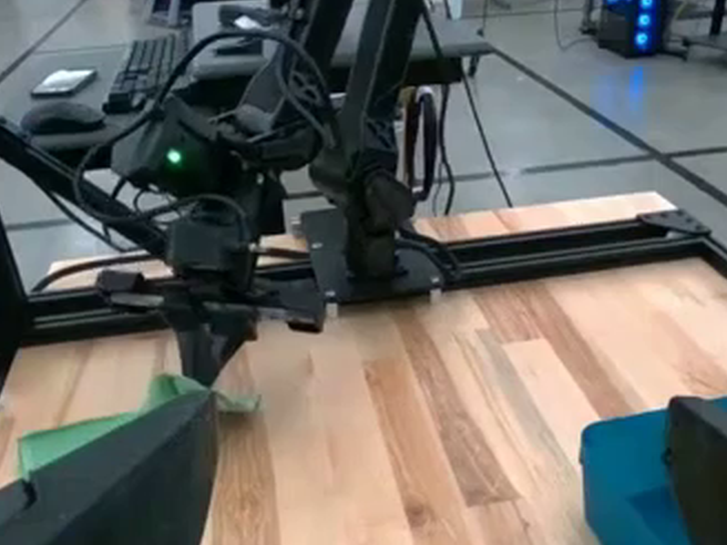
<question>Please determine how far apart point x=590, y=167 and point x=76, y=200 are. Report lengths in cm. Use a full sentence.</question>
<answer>The vector from point x=590, y=167 to point x=76, y=200 has a length of 300 centimeters.</answer>
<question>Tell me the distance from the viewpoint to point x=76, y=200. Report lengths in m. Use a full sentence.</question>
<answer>Point x=76, y=200 lies at roughly 0.66 meters from the camera.</answer>
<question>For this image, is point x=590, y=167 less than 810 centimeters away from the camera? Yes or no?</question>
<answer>Yes.</answer>
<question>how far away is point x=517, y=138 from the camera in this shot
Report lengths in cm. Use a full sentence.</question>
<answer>Point x=517, y=138 sits 370 centimeters from the camera.</answer>
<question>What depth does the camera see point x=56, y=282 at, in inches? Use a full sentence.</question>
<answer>From the viewpoint of this photo, point x=56, y=282 is 32 inches away.</answer>
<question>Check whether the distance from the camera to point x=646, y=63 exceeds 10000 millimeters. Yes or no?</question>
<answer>No.</answer>
